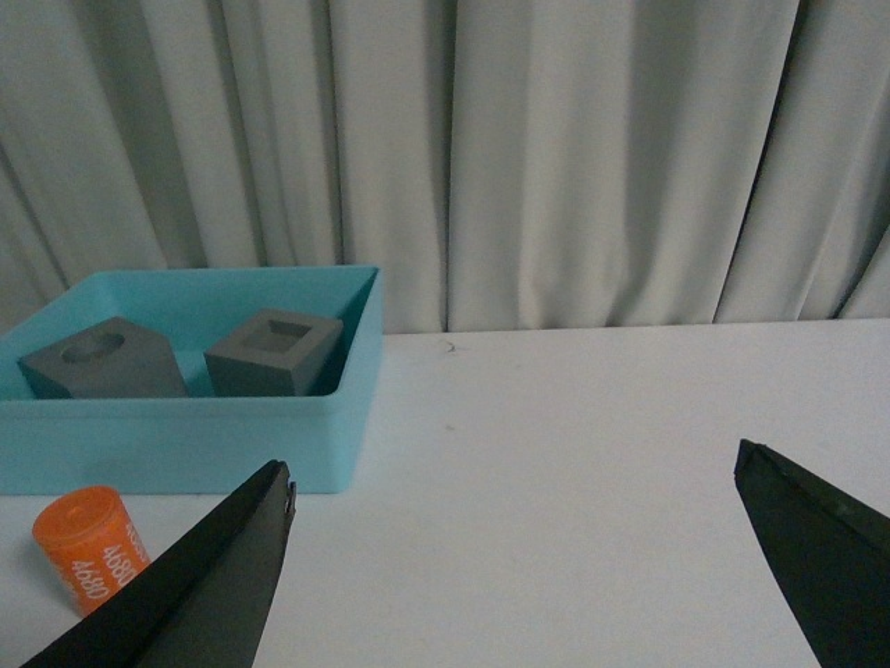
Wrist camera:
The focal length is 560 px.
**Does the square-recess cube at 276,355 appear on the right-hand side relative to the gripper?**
No.

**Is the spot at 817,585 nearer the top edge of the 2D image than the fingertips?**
No.

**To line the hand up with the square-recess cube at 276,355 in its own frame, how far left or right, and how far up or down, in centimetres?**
left 15.5, then down 17.9

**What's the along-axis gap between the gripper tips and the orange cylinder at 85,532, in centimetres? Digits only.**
14.6

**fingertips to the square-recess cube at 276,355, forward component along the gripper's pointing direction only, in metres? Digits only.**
0.329

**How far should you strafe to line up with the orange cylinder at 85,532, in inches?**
left 8.7

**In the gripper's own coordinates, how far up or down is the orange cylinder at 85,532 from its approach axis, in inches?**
down 7.4

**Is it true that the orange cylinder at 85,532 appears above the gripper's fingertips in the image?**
No.

